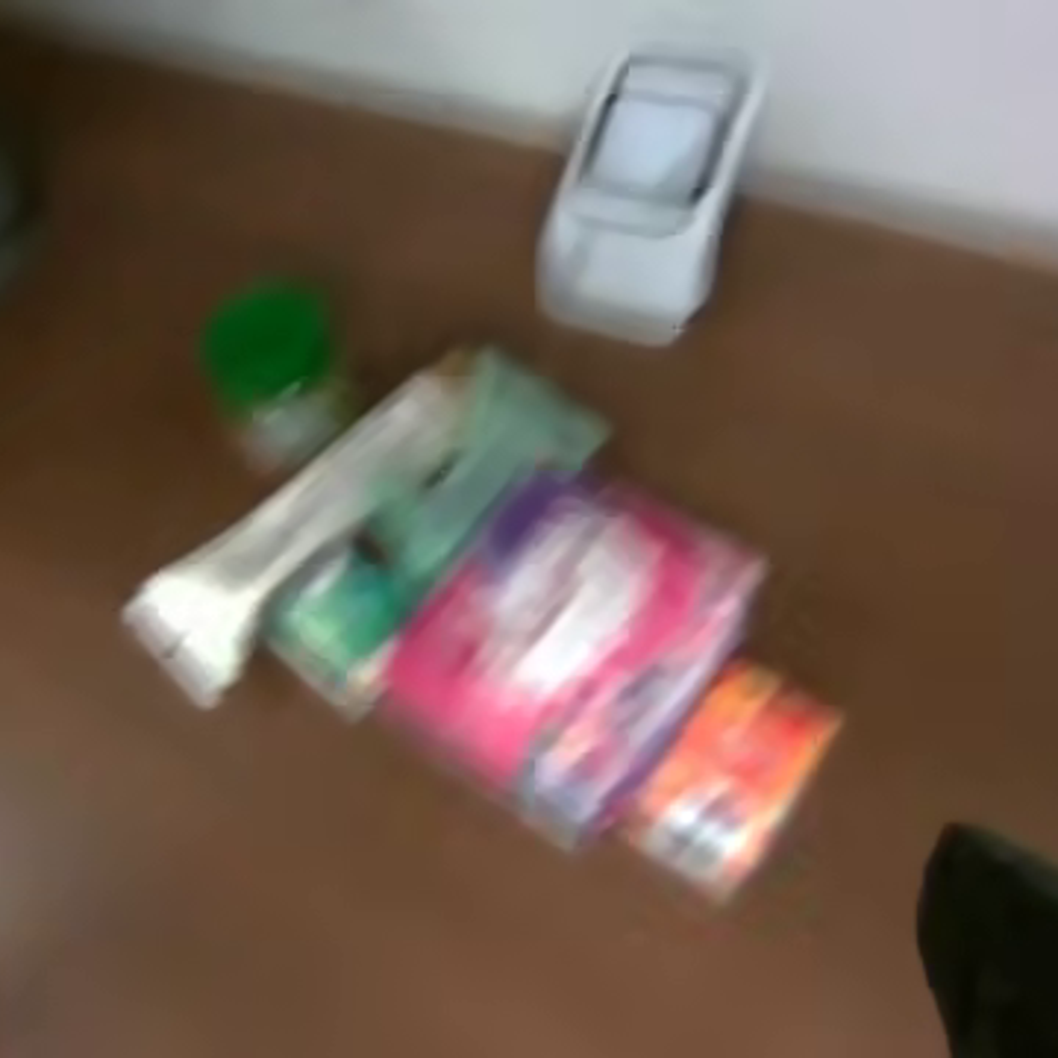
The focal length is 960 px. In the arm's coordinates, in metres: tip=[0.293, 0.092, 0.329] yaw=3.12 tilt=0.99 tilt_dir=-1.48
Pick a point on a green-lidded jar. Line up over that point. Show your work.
Green-lidded jar: at (268, 354)
Going straight down, the gripper lands at: (578, 1055)
Offset right in the image ~ -0.133 m
Offset up in the image ~ 0.318 m
Image right, in the arm's axes = (cos(yaw), sin(yaw)) = (cos(3.12), sin(3.12)) = (-1.000, 0.022)
Image up, in the arm's axes = (-sin(yaw), cos(yaw)) = (-0.022, -1.000)
Move = offset right * image right + offset up * image up = -0.133 * (-1.000, 0.022) + 0.318 * (-0.022, -1.000) = (0.126, -0.321) m
Goal = tip + move = (0.293, 0.092) + (0.126, -0.321) = (0.419, -0.229) m
Length of the move = sqrt(0.126**2 + (-0.321)**2) = 0.345 m
Lined up before moving (within 0.02 m)? 0.345 >= 0.02, so no
